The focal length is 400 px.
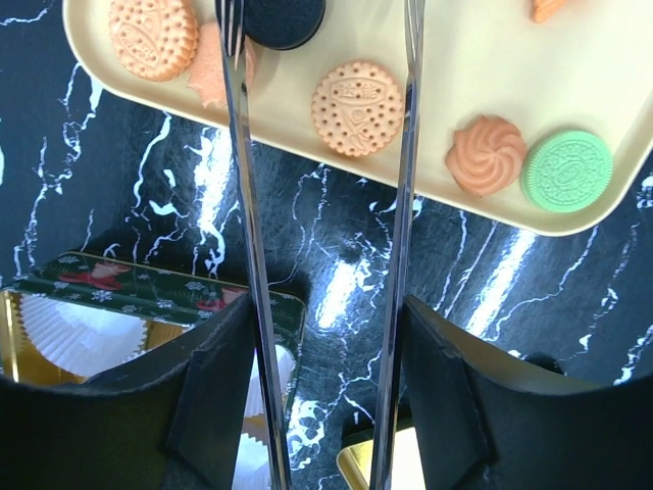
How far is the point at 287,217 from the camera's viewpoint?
243 mm

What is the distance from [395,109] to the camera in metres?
0.205

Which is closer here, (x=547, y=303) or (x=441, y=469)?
(x=441, y=469)

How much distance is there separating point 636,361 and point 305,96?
271 millimetres

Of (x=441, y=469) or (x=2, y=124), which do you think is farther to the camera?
(x=2, y=124)

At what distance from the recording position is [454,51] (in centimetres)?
20.3

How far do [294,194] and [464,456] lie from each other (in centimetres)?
18.4

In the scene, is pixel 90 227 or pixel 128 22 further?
pixel 90 227

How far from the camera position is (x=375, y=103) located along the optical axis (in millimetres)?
205

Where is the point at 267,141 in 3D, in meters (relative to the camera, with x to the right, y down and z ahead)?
(-0.034, -0.058, 0.214)

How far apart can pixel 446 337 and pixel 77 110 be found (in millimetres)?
241

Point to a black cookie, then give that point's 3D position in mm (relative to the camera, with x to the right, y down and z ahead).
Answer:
(285, 19), at (-21, -107, 184)

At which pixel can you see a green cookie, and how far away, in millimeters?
(565,170), 212 millimeters

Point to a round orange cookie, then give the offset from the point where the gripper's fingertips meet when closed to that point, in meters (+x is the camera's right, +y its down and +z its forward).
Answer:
(358, 107), offset (0.016, -0.092, 0.057)

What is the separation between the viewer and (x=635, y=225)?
0.758 ft

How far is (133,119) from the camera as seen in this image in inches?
9.01

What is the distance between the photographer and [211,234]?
25.0 centimetres

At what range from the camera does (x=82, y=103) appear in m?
0.227

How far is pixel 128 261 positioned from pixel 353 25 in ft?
0.647

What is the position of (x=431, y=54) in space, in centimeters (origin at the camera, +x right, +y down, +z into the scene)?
(5.2, -10.0, 20.4)
